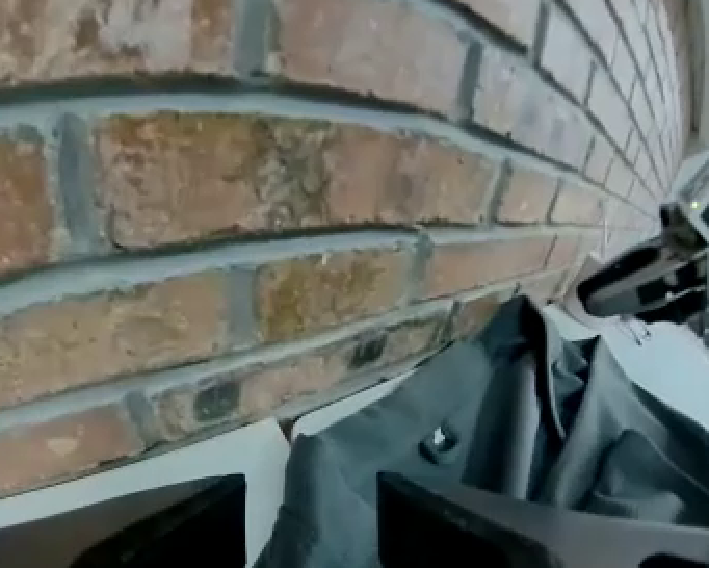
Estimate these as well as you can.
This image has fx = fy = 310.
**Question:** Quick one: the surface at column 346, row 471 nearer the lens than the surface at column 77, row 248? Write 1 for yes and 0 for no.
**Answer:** 0

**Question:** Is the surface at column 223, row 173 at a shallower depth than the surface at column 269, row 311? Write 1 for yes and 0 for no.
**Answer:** 1

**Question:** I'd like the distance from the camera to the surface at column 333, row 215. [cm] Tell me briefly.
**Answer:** 14.8 centimetres or so.

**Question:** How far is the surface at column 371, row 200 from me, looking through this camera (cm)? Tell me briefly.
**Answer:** It's 15.8 centimetres away.

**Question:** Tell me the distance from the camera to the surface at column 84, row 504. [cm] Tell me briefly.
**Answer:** Somewhere near 10.2 centimetres.

